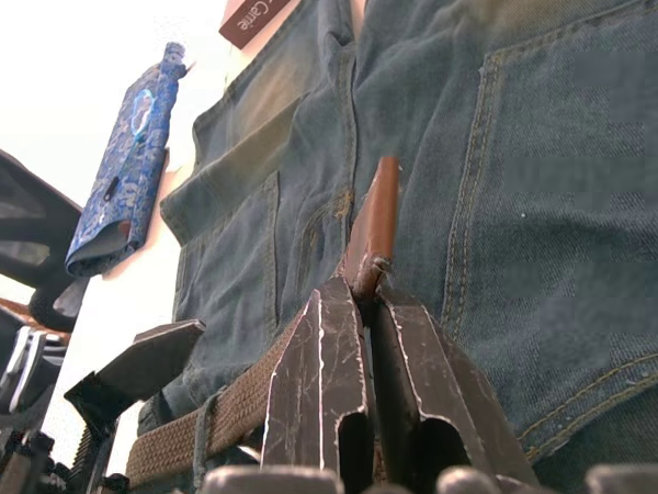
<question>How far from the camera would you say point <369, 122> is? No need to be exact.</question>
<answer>27 cm.</answer>
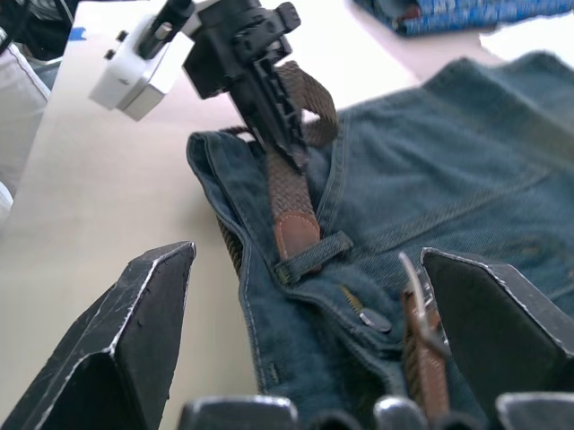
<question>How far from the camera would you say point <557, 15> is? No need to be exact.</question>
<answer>52 cm.</answer>
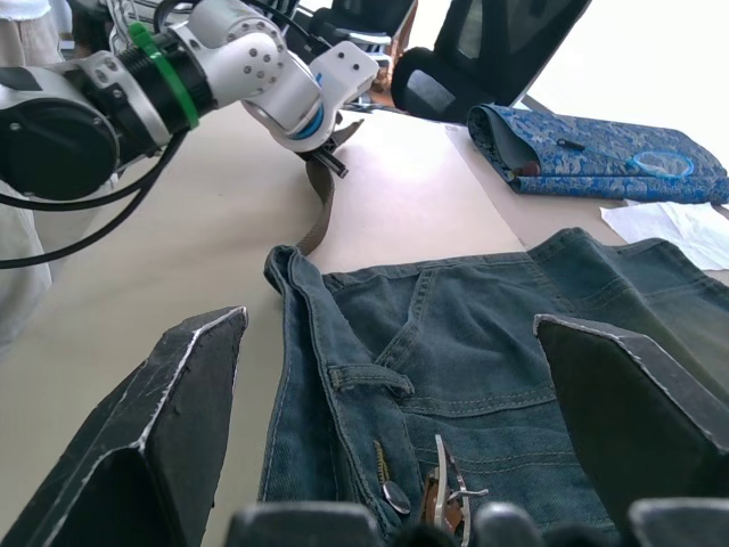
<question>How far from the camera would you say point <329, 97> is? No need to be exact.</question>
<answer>37 cm.</answer>
